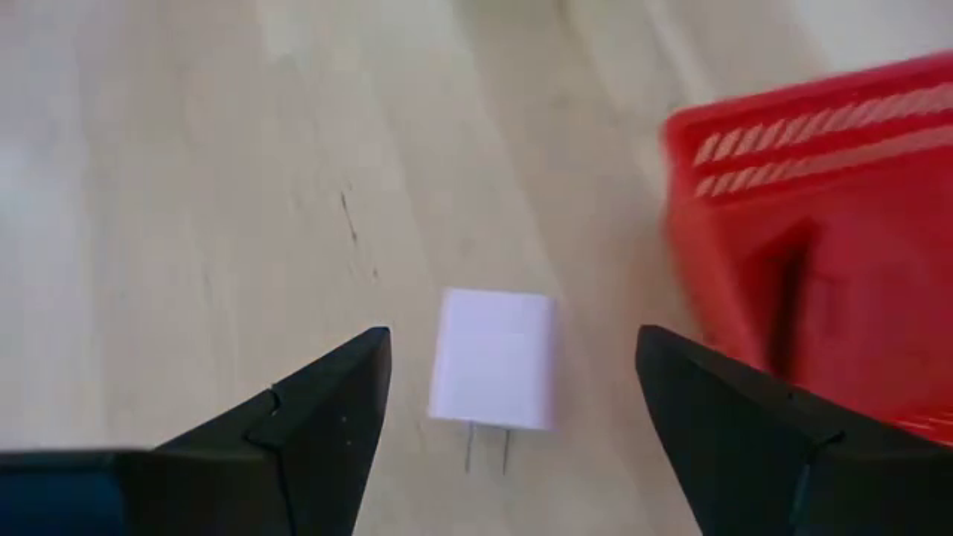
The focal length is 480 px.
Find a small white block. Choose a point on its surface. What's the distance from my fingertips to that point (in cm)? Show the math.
Where the fingertips would meet: pixel (521, 347), depth ≈ 10.9 cm
Small white block: pixel (495, 358), depth ≈ 15.7 cm
Ahead = object depth − fingertip depth = 15.7 − 10.9 = 4.8 cm
Right of the fingertips ≈ -0.4 cm
Down from the fingertips ≈ 1.2 cm
Straight-line distance = √(ahead² + right² + down²) = √(4.8² + (-0.4)² + 1.2²) = 5.0 cm
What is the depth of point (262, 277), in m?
0.20
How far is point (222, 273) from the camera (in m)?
0.20
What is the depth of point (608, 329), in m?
0.18
